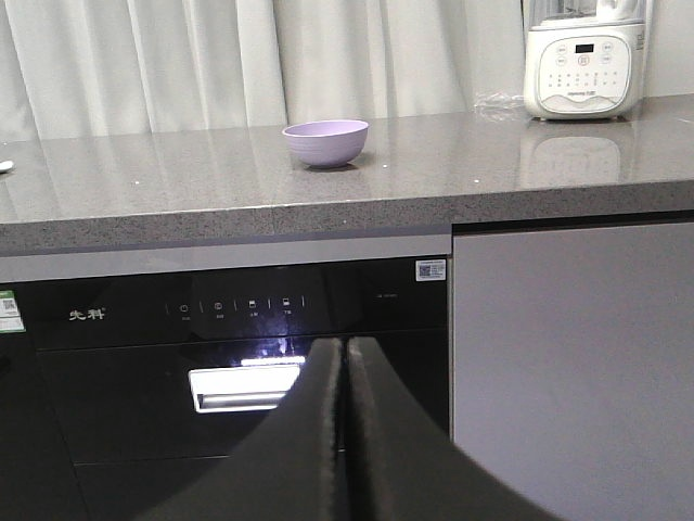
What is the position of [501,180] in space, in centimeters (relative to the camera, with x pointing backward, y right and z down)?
(-68.9, 20.0, -8.2)

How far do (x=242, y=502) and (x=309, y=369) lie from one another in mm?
40

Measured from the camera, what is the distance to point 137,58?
1.222m

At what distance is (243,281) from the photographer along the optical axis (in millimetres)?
724

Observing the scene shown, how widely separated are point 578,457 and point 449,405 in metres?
0.219

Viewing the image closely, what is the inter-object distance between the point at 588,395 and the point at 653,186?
317 mm

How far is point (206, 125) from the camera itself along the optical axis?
4.175ft

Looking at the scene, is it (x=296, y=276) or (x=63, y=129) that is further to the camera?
(x=63, y=129)

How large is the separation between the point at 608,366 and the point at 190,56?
1042 millimetres

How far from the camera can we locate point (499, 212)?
0.657m

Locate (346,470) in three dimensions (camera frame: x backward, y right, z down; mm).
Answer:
(-112, 0, 47)

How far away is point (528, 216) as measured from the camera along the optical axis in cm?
65.8

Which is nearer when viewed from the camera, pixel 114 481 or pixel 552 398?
pixel 552 398

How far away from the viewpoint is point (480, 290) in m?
0.717

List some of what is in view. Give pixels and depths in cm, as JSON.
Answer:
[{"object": "bowl", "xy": [324, 141], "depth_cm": 76.9}]

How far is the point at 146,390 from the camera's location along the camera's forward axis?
2.606ft

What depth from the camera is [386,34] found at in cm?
120.1
